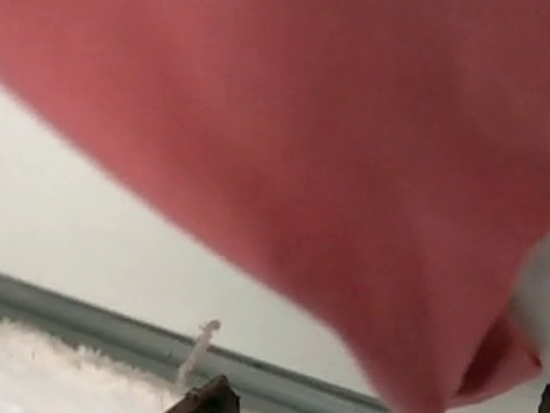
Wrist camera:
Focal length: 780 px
Depth reading at the point at (185,160)?
=> About 18.3 cm from the camera.
Measure how much further back the point at (20,217) is relative to the point at (368,335).
=> by 7.9 cm
Which of these is closer to the viewer: the point at (34,262) or the point at (525,42)?
=> Looks like the point at (525,42).
